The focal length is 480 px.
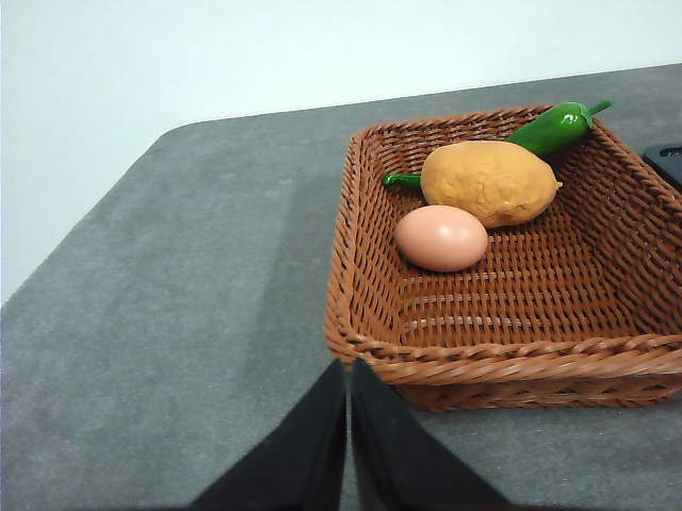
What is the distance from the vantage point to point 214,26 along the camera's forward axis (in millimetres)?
639

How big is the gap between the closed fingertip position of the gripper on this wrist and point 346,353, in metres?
0.082

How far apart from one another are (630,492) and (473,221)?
0.541 feet

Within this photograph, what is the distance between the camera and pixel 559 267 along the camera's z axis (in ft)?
1.030

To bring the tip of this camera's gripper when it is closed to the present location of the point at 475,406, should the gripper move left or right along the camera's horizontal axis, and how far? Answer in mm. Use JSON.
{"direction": "right", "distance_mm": 61}

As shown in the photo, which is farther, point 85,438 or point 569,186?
point 569,186

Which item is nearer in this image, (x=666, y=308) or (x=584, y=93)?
(x=666, y=308)

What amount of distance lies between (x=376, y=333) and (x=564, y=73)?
59.8cm

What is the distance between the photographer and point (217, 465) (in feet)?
0.771

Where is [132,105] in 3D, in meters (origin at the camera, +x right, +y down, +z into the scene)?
(-0.308, -0.214, 0.692)

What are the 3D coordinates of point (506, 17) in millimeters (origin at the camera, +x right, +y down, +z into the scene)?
(208, -315, 641)

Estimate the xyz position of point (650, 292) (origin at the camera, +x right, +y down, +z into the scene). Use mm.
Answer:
(162, 20, 262)

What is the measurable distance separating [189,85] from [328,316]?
1.865 feet

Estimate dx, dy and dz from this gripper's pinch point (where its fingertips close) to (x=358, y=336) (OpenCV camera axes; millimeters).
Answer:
(3, 5, 84)

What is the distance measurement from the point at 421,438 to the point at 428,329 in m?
0.200

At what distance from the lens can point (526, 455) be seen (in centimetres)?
22.2

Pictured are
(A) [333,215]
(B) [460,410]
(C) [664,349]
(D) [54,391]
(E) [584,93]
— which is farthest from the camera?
(E) [584,93]

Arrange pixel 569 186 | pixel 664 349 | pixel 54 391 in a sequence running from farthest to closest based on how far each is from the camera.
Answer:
pixel 569 186
pixel 54 391
pixel 664 349

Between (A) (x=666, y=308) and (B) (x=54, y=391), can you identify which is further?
(B) (x=54, y=391)

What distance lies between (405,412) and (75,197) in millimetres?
813

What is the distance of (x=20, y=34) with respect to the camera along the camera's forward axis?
0.638m

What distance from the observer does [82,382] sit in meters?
0.293

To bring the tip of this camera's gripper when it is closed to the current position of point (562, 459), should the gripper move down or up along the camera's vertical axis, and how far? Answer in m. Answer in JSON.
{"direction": "down", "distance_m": 0.062}

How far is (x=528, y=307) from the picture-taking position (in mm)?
286

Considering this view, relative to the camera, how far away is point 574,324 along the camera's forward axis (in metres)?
0.272

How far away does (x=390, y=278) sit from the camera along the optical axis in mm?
309

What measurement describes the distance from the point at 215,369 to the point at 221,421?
3.9 centimetres
